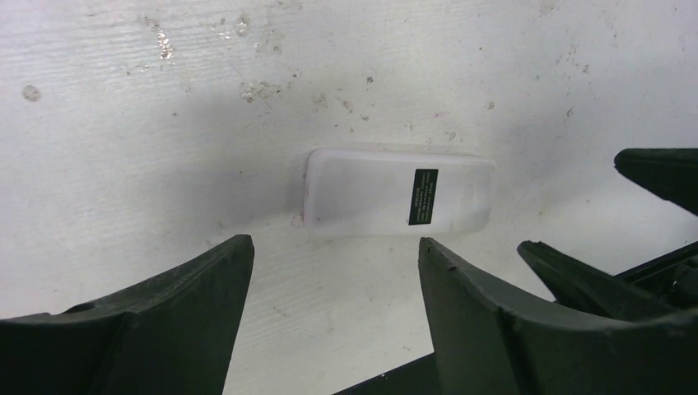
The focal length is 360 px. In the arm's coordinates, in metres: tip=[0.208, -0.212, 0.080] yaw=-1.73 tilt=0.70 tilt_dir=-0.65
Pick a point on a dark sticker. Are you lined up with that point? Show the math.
Dark sticker: at (425, 174)
Where the gripper would land, going straight down: (294, 197)
Gap right in the picture ≈ 0.079 m
Gap up in the picture ≈ 0.013 m
Picture right, in the arm's axes = (cos(yaw), sin(yaw)) = (cos(-1.73), sin(-1.73)) = (-0.159, -0.987)
Picture up, in the arm's axes = (-sin(yaw), cos(yaw)) = (0.987, -0.159)
Move = gap right × picture right + gap up × picture up = 0.079 × (-0.159, -0.987) + 0.013 × (0.987, -0.159) = (0.000, -0.080) m
Goal = tip + move = (0.208, -0.212) + (0.000, -0.080) = (0.208, -0.292) m
Distance to move = √(0.000² + (-0.080)²) = 0.080 m
Lined up (within 0.02 m)? 0.080 ≥ 0.02, so no
